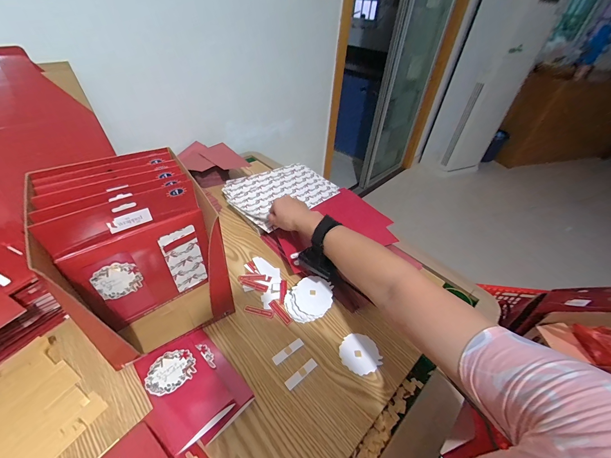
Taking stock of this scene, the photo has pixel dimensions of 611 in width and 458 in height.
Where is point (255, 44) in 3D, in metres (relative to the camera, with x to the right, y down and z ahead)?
(-0.160, -0.591, 0.847)

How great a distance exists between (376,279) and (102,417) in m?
0.42

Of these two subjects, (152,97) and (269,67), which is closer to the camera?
(152,97)

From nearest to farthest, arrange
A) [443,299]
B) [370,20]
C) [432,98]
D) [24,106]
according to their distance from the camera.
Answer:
[443,299] < [24,106] < [432,98] < [370,20]

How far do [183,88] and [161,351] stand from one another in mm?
755

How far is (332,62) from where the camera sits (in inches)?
41.75

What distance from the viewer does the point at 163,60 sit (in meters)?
0.77

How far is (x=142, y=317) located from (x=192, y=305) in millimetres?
83

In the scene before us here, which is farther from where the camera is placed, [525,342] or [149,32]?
[149,32]

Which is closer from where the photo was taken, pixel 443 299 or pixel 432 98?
pixel 443 299

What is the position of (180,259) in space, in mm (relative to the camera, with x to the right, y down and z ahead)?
(-216, 53, 457)

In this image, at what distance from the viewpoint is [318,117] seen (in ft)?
3.95

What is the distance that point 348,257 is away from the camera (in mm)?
398

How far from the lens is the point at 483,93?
162.5cm

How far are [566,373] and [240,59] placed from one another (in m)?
1.00

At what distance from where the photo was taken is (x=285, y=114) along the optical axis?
106.2cm

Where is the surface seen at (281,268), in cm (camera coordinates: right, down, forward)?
(-5.2, 8.7, 57.9)

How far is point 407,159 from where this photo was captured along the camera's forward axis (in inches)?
92.81

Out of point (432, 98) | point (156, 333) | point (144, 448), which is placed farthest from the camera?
point (432, 98)

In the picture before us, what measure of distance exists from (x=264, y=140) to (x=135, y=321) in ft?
2.63

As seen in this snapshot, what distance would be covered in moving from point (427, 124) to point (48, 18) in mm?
2138

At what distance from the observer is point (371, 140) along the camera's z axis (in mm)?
1871

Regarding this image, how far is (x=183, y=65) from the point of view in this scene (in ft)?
2.59
